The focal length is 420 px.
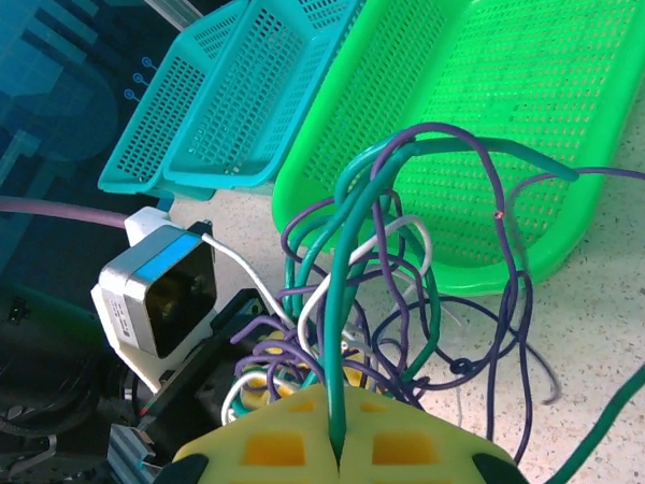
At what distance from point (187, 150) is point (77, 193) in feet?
0.981

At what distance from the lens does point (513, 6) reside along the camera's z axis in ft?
1.381

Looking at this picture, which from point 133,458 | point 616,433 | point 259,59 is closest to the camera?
point 616,433

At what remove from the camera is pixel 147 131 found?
799 mm

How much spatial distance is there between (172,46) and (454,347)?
78.3cm

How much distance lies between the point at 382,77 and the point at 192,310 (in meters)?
0.329

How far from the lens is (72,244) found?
75.0 cm

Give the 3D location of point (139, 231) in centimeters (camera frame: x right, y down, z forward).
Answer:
(-8.1, -0.5, 18.8)

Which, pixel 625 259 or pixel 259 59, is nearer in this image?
pixel 625 259

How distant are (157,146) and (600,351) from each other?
0.778 metres

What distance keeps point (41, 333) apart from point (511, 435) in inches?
11.06

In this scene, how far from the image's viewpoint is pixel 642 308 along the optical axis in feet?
0.821

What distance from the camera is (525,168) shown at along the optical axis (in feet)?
1.104

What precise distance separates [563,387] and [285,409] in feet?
0.820

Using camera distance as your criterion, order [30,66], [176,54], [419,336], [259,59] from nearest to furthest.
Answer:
[419,336], [259,59], [30,66], [176,54]

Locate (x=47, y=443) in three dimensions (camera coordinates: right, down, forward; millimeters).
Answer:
(-164, 120, 250)

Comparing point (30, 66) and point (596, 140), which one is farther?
point (30, 66)

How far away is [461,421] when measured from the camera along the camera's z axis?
29.1 cm

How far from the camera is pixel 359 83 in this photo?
1.362 feet

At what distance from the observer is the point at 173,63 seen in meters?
0.824

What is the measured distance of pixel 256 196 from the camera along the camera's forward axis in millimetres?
594

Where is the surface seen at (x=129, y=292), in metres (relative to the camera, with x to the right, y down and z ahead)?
(-0.073, 0.019, 0.160)

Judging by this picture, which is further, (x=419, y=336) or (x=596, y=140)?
(x=419, y=336)
